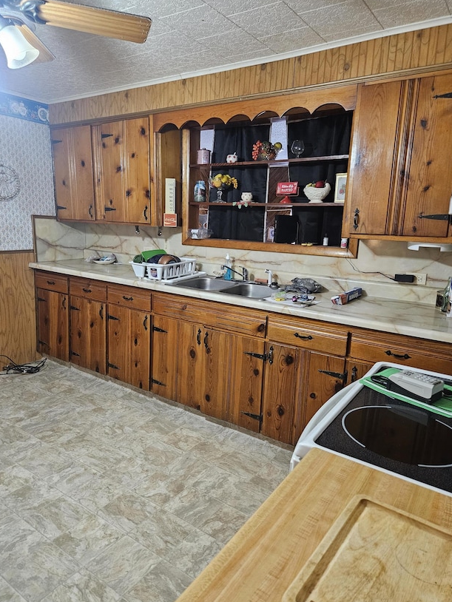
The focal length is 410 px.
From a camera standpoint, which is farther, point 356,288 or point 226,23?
point 356,288

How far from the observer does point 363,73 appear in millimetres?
2400

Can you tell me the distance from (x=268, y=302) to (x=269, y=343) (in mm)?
272

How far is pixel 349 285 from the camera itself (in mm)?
2987

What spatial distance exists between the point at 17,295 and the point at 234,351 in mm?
2442

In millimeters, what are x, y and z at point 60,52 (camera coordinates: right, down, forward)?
(-1094, -1643, 2702)

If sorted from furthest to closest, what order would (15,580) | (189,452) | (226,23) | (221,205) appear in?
(221,205)
(189,452)
(226,23)
(15,580)

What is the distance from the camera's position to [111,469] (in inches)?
96.3

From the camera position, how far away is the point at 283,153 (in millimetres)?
3156

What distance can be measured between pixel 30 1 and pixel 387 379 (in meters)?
2.00

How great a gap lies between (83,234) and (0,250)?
0.95m

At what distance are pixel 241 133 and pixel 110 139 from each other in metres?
1.20

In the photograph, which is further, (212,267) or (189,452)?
(212,267)

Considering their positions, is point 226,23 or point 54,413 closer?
point 226,23

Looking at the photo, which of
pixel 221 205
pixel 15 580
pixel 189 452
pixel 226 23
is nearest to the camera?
pixel 15 580

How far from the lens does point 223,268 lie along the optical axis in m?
3.52

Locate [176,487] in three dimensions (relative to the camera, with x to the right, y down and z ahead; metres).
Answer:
(-0.28, 1.06, 2.30)

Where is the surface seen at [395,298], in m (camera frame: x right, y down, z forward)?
(1.16, -0.02, 2.81)

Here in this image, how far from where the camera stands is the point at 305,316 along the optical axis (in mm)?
2498

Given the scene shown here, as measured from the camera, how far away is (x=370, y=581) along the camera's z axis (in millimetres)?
689

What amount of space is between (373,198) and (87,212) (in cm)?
269

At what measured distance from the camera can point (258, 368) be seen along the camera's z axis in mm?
2762

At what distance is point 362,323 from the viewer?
230 centimetres
